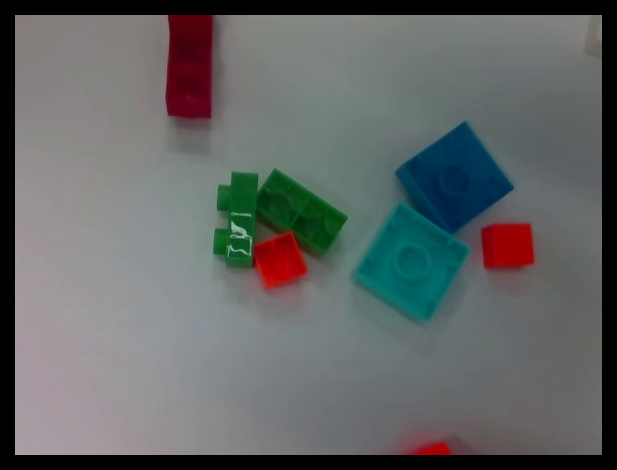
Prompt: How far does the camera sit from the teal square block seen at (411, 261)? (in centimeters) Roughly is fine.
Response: 20 cm

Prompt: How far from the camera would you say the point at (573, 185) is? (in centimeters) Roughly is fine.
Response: 23 cm

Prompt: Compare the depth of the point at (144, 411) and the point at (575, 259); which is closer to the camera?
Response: the point at (144, 411)

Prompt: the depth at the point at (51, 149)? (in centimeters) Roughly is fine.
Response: 20 cm

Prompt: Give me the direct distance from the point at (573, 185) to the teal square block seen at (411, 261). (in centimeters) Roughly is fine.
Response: 8 cm

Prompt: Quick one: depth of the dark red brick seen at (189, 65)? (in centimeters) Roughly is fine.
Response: 20 cm

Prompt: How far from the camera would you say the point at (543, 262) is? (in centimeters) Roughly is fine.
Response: 22 cm

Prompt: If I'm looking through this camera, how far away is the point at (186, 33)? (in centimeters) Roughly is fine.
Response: 20 cm

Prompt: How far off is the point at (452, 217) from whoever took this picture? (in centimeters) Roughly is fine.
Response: 21 cm

